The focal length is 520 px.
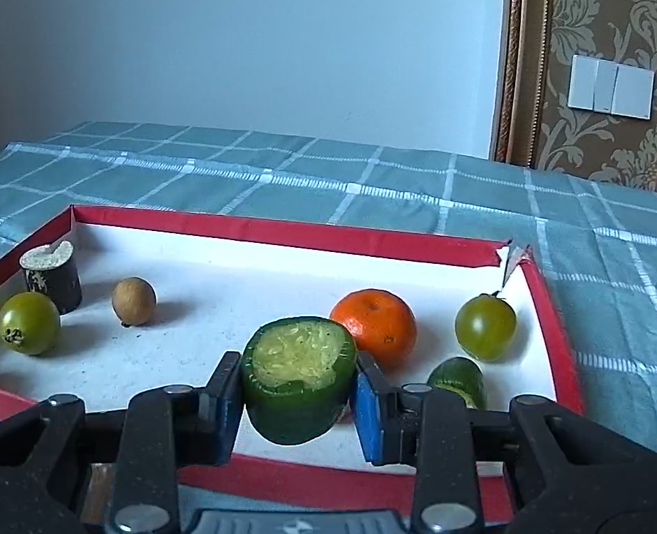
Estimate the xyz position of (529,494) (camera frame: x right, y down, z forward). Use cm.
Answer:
(3.1, 3.5, 7.1)

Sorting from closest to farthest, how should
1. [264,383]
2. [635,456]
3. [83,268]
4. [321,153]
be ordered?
[635,456]
[264,383]
[83,268]
[321,153]

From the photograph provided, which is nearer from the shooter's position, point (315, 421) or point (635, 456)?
point (635, 456)

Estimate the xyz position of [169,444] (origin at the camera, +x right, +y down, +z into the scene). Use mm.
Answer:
(-24, 27, 74)

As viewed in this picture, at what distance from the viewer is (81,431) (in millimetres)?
80

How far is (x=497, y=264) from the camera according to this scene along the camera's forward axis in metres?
0.333

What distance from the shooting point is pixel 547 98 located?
771 mm

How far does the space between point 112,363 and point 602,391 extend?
0.867ft

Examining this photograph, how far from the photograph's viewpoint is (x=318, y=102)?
86.2 centimetres

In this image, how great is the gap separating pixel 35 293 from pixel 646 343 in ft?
1.214

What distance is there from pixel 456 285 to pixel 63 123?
2.779ft

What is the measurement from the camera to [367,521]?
2.29 inches

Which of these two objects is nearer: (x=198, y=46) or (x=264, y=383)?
(x=264, y=383)

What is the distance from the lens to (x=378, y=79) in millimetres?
840

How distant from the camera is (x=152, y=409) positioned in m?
0.085

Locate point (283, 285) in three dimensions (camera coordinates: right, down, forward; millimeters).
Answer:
(-28, 11, 330)

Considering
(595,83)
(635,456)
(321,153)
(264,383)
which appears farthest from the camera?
(595,83)

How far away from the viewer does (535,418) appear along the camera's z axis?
0.084m

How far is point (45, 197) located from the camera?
0.453 meters

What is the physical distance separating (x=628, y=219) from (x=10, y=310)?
1.773 feet

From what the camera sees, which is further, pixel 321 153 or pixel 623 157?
pixel 623 157

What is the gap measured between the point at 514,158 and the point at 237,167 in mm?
497

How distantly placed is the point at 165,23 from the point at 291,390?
85.4 cm
